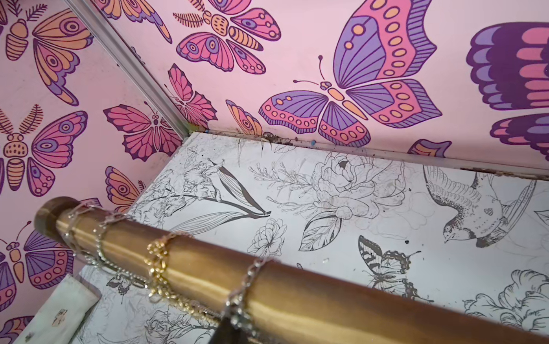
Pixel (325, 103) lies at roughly forty-one centimetres from the camera.
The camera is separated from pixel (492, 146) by thirty-two centimetres.
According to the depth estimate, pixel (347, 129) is forty-two centimetres from the camera.
